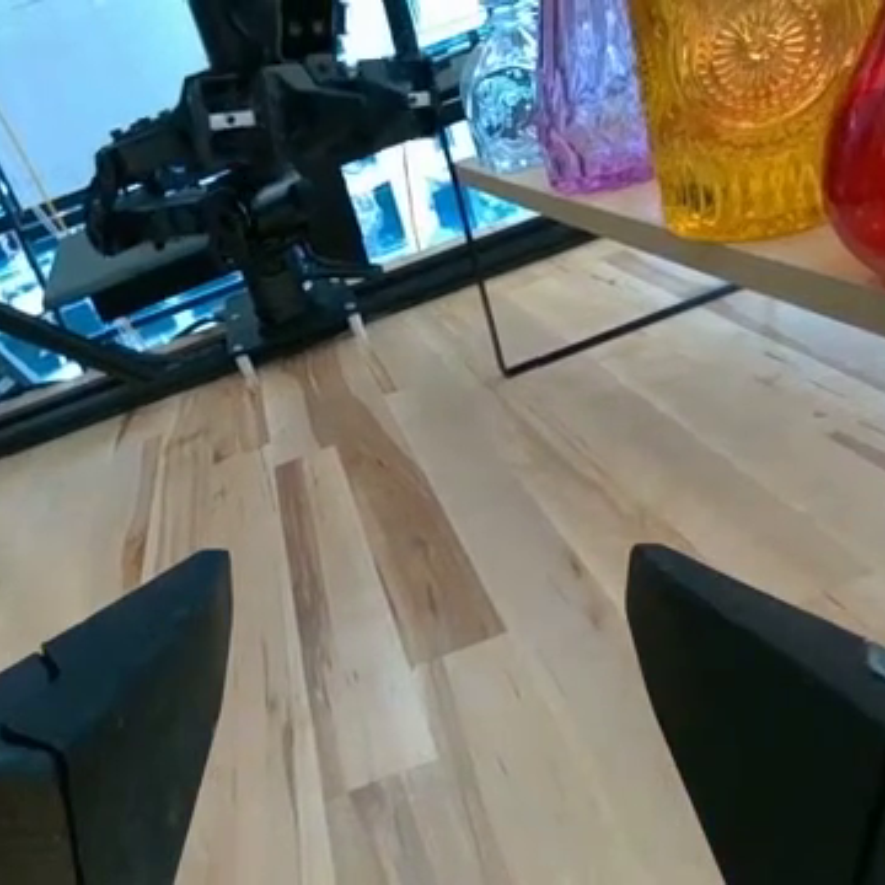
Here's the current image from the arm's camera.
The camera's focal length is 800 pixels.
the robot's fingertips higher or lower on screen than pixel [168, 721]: higher
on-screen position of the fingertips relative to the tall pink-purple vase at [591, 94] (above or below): below
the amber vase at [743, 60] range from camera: 203 millimetres
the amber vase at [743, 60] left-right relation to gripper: right
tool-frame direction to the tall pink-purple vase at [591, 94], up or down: up
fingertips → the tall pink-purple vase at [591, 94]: 273 millimetres
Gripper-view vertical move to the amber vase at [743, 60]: up
